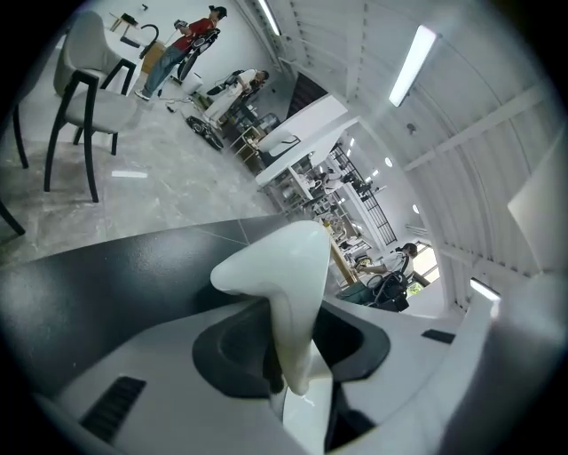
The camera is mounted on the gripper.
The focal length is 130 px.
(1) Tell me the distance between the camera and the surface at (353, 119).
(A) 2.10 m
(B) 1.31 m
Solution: (A)
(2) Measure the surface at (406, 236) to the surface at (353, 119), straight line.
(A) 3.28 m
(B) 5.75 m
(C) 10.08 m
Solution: (B)
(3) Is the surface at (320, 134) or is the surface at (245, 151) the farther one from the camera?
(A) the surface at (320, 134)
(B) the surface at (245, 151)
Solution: (B)
